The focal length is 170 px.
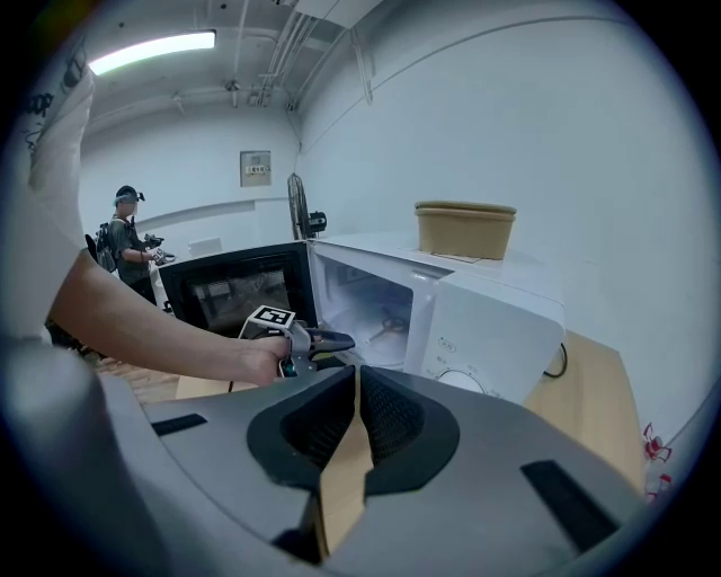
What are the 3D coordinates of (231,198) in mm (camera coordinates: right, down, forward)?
(-1724, -1118, 1869)

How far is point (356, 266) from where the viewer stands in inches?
9.65

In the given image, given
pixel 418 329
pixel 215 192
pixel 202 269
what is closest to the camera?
pixel 418 329

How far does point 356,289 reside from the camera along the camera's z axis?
1.634 feet

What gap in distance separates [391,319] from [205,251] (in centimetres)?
147.3

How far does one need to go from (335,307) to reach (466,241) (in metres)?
0.362

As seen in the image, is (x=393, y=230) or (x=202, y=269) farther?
(x=393, y=230)

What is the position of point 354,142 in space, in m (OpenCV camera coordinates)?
(-0.034, -1.192, 1.228)

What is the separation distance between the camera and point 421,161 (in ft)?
2.750

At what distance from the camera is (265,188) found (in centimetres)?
207.7

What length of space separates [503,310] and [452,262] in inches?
3.04

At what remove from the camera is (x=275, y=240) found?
239.4 centimetres

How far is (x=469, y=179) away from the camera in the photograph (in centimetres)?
66.3

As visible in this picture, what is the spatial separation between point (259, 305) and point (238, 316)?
0.061 meters

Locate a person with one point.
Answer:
(130, 231)

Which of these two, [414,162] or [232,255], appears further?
[414,162]

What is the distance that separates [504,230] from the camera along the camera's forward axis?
0.137 m

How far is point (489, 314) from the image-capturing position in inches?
3.26
